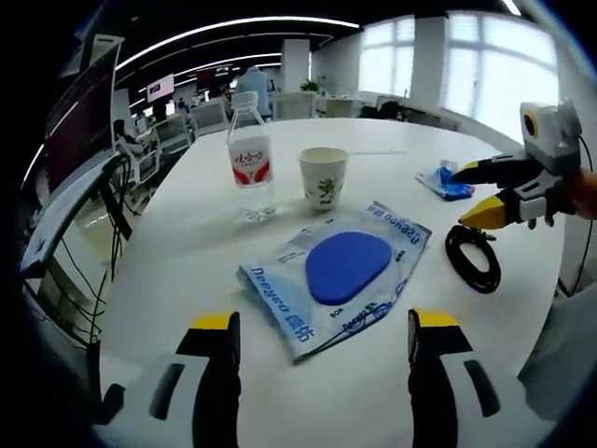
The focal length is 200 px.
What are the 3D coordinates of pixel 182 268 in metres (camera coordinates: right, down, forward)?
(-0.176, 0.049, 0.209)

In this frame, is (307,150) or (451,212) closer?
(307,150)

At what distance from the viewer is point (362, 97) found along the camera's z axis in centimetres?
363.2

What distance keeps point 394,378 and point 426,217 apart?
0.252 m

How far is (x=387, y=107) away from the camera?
85.80 inches

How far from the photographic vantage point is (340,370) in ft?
0.442

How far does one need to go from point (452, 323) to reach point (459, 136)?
5.186 feet

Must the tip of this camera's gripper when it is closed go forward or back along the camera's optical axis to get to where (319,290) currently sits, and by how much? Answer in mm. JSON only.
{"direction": "forward", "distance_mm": 60}

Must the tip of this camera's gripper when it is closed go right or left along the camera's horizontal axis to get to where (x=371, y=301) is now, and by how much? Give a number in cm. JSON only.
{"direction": "right", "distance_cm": 5.5}

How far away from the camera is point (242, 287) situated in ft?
0.641

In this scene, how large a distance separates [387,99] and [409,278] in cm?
306.1

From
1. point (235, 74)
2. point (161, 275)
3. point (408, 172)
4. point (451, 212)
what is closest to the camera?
point (161, 275)

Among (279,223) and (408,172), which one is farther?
(408,172)

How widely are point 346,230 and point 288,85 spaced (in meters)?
6.001

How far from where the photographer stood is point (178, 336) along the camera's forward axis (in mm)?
142

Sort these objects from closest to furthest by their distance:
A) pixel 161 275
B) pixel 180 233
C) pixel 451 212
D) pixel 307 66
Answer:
pixel 161 275 → pixel 180 233 → pixel 451 212 → pixel 307 66

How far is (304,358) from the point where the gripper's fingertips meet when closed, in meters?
0.062

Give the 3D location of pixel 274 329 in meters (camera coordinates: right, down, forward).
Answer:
(-0.040, 0.091, 0.163)

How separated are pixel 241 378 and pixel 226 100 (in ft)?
9.283

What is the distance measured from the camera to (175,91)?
2300mm

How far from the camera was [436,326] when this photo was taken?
0.080 m

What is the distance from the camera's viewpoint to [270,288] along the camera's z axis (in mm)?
183

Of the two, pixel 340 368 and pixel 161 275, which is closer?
pixel 340 368

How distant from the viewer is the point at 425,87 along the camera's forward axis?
2063 mm

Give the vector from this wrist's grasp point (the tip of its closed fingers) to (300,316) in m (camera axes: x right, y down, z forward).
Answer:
(-0.013, 0.027, 0.041)

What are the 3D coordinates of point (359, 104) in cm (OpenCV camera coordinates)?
(69.6, -211.3, 277.6)

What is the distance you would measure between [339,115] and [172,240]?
3.591 m
